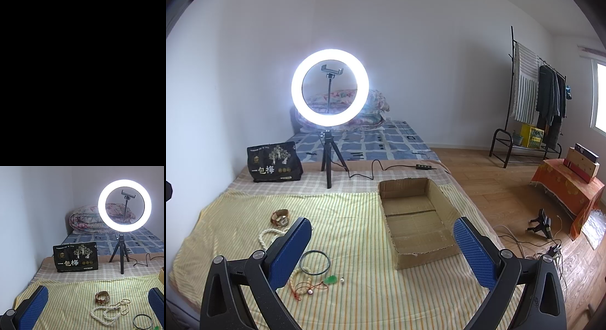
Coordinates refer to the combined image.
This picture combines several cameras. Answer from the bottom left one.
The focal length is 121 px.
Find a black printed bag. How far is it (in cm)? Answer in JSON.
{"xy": [75, 257], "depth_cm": 62.7}
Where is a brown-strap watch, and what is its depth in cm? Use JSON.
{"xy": [102, 297], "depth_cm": 46.2}
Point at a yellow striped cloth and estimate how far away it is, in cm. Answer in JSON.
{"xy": [61, 325], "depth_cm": 33.7}
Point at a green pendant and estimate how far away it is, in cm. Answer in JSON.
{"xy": [156, 329], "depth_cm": 29.8}
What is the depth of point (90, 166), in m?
1.42
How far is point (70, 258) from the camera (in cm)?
62.5
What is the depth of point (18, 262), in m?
0.47
